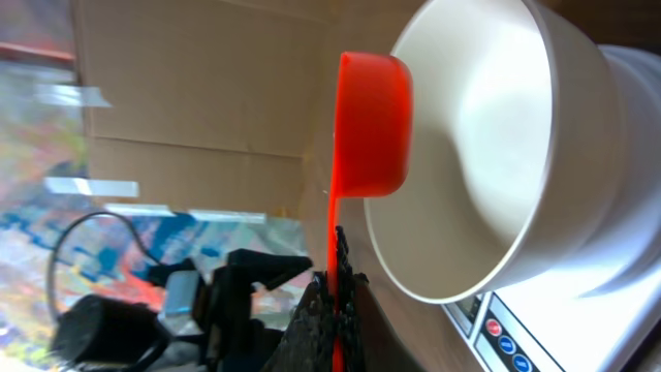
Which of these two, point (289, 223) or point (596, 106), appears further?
point (289, 223)

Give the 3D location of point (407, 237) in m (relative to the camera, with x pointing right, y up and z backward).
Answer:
(0.057, -0.038, -0.240)

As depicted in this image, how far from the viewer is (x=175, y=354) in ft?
1.047

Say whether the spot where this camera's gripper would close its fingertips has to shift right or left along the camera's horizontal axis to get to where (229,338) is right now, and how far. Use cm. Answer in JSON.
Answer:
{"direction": "left", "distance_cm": 9.1}

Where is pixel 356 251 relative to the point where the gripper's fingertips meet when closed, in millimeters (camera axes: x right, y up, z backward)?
(49, -77, -460)

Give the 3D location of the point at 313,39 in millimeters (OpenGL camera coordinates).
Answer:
(-36, 377, -874)

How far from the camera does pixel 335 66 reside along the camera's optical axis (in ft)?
2.596

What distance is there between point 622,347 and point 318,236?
0.674 m

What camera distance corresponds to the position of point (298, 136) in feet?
3.217

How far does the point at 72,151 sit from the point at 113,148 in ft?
0.346

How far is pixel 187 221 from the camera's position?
3.432 feet

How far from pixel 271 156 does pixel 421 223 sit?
2.600 ft

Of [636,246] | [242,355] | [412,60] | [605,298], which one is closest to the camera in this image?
[636,246]

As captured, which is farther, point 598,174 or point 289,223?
point 289,223

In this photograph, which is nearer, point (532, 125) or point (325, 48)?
point (532, 125)

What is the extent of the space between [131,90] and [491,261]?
93.6cm

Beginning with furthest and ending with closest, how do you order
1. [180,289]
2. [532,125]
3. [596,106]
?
[180,289]
[532,125]
[596,106]

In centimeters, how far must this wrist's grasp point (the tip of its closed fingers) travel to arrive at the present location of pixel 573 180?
9.7

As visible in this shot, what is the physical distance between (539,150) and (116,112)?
982 mm

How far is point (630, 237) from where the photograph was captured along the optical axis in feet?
0.468

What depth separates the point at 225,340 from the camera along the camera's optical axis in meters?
0.311

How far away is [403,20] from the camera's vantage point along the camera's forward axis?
0.460 meters

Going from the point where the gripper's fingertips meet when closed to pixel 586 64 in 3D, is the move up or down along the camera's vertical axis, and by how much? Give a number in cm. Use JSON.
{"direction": "up", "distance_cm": 7.9}

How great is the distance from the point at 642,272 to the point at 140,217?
112.2 centimetres

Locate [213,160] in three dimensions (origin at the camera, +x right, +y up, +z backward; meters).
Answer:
(-0.331, 0.068, -0.972)

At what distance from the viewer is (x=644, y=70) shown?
0.151 metres

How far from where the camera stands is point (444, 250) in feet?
0.748
